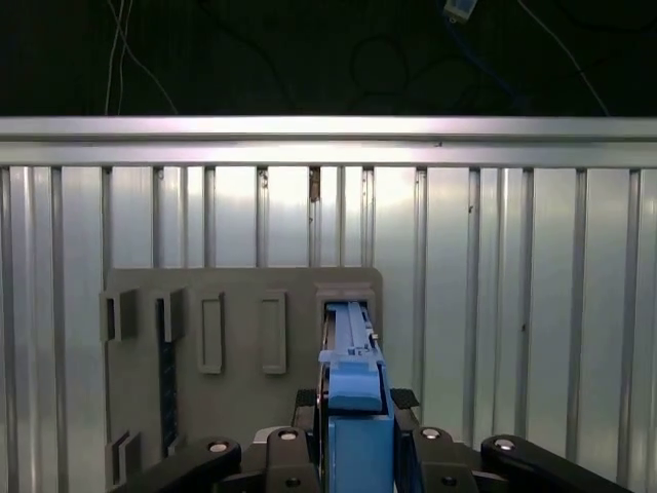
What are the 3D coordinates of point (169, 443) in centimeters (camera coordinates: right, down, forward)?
(-11.3, 13.9, 29.2)

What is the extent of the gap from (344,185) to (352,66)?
0.95m

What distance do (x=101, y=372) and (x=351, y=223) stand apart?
226mm

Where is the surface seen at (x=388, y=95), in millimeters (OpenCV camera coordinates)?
(174, -435, 1133)

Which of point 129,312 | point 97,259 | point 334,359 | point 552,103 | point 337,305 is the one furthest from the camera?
point 552,103

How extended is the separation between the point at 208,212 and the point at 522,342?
259mm

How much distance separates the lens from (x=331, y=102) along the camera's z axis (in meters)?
1.14

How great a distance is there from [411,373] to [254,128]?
21.9cm

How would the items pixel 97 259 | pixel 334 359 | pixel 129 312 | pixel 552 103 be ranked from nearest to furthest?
pixel 334 359 → pixel 129 312 → pixel 97 259 → pixel 552 103

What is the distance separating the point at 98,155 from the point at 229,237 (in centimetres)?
11.9

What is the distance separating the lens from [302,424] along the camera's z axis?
0.411ft

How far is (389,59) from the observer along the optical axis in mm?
1126

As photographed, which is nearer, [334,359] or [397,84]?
[334,359]

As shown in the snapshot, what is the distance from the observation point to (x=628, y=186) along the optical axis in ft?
0.99

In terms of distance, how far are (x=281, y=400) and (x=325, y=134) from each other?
20.0 cm

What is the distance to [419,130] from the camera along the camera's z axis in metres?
0.30

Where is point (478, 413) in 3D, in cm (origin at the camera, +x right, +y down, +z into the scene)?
(11.7, 12.4, 31.0)

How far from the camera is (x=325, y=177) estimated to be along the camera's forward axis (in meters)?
0.31

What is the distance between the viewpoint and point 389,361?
1.013ft

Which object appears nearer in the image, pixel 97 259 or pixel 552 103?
pixel 97 259

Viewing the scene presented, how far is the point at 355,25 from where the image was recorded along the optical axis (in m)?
1.12

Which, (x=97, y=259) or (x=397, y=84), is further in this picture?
(x=397, y=84)

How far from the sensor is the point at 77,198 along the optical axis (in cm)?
31.0
